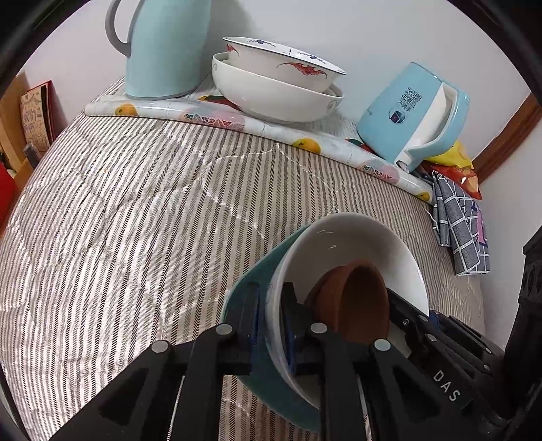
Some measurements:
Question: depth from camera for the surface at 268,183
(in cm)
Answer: 21.4 centimetres

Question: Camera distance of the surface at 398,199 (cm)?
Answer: 28.7 centimetres

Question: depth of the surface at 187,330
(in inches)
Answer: 5.3 inches

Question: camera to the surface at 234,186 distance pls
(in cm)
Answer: 20.0 centimetres

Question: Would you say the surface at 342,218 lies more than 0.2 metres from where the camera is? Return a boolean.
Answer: false

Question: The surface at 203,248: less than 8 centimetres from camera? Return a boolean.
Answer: false

